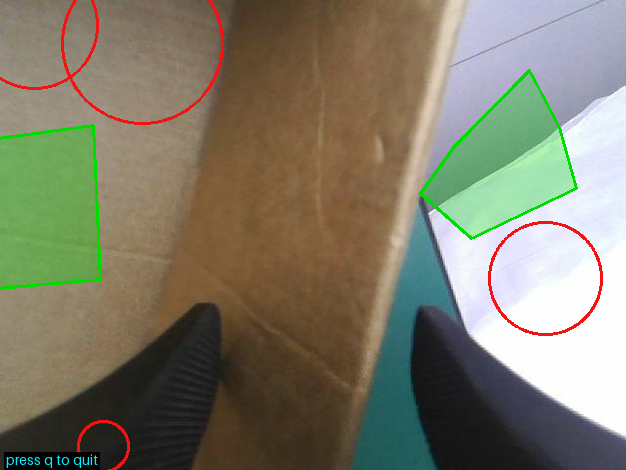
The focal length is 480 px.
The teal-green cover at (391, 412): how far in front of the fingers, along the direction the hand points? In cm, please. 6.8cm
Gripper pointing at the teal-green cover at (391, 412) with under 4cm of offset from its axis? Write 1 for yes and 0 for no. 0
